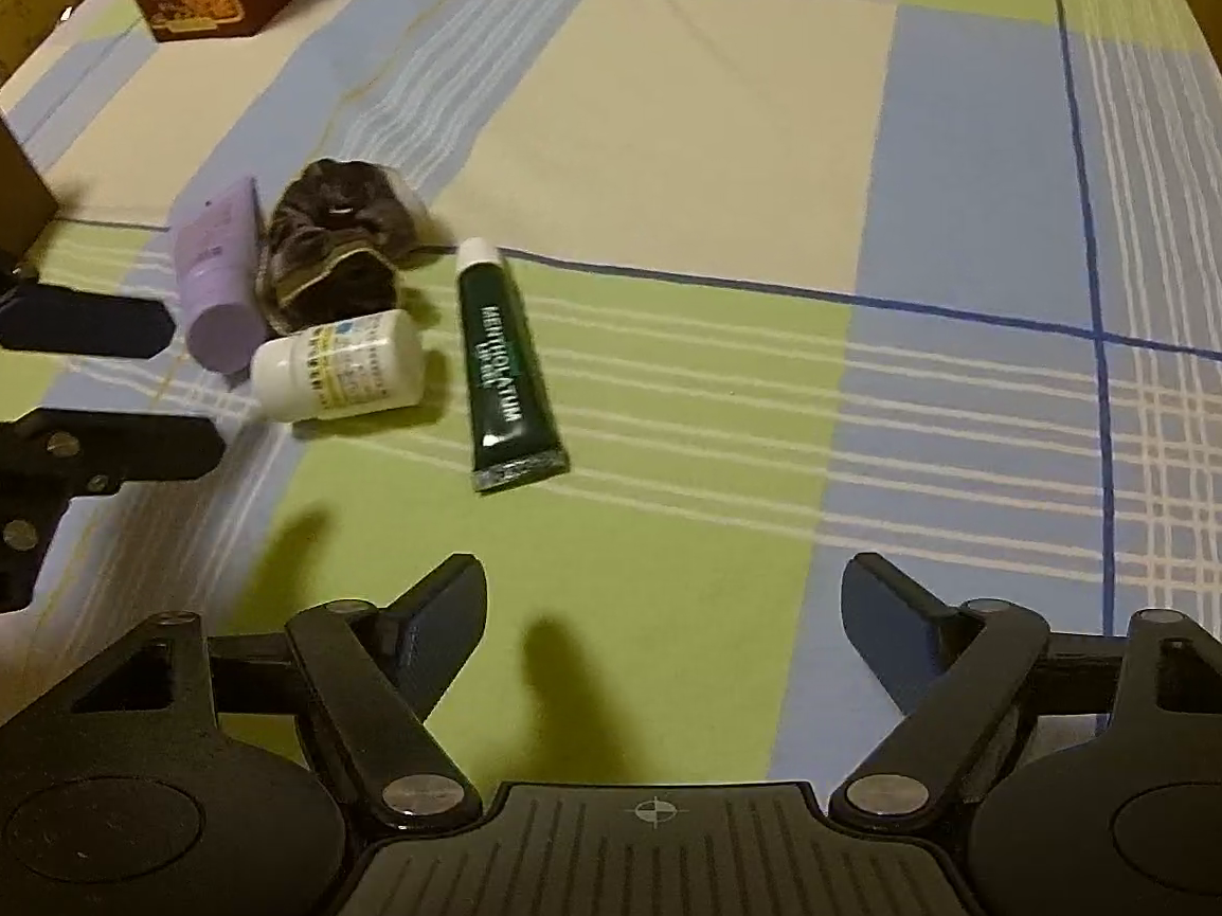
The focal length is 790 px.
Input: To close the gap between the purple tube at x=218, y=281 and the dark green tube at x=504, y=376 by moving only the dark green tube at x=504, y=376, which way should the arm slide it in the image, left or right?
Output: Left
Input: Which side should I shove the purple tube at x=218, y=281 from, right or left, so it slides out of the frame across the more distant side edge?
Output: Left
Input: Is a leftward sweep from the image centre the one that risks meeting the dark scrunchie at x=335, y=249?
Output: Yes
